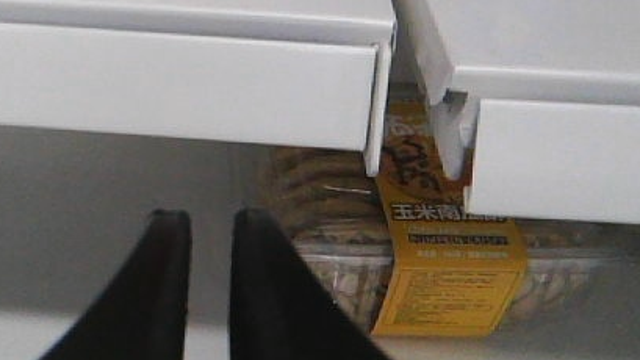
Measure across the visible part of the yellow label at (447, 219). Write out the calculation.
Real size ≈ 7.2 cm
Edges: (387, 218), (514, 222)
Size in the image = √((514 − 387)² + (222 − 218)²) = 127 px
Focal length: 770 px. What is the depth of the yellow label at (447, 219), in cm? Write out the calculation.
Depth = focal length × real size ÷ size in the image = 770 × 7.2 ÷ 127 = 43.7 cm
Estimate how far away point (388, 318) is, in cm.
46.2
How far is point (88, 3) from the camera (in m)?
0.214
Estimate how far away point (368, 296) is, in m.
0.448
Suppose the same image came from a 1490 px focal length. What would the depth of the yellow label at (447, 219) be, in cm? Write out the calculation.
Depth = focal length × real size ÷ size in the image = 1490 × 7.2 ÷ 127 = 84.5 cm
